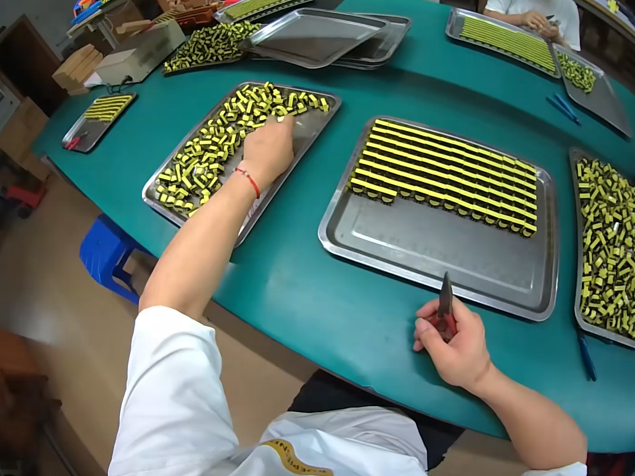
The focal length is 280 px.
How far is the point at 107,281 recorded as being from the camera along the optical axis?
2.917ft

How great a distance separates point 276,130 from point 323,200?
0.14 meters

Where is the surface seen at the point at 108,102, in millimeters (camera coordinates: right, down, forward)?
(-789, -516, 751)

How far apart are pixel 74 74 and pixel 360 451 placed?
69.58 inches

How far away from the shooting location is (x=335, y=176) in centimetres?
47.5

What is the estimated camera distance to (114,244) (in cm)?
90.4

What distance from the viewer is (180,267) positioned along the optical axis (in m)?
0.28

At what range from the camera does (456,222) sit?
0.40 metres

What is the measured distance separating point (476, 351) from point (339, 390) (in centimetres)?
29.6

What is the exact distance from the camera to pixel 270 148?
1.327 feet

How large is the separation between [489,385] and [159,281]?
397 millimetres

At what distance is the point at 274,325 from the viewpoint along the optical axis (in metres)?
0.36

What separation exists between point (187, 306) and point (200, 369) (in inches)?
3.25

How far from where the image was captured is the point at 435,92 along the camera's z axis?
1.914ft

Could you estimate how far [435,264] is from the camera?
37.2 centimetres

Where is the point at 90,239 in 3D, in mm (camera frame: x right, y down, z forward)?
(-1003, 24, 945)

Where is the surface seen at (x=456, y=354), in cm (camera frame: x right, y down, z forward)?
(15.4, 12.8, 26.0)
